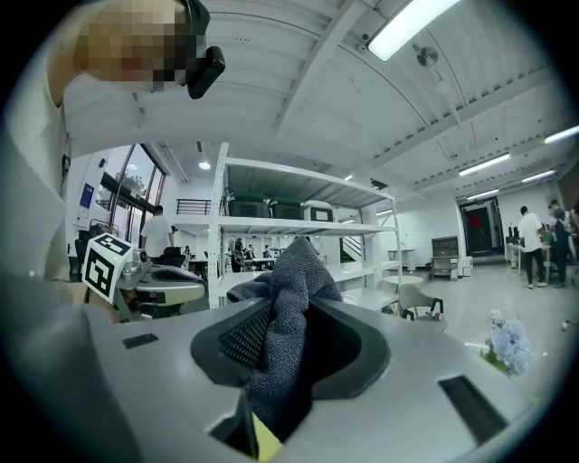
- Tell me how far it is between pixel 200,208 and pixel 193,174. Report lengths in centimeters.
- About 172.8cm.
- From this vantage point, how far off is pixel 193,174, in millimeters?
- About 5658mm.
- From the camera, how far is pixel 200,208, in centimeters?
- About 611.2cm.
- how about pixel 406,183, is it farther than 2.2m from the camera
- Yes.
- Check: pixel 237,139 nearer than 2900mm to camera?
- Yes.
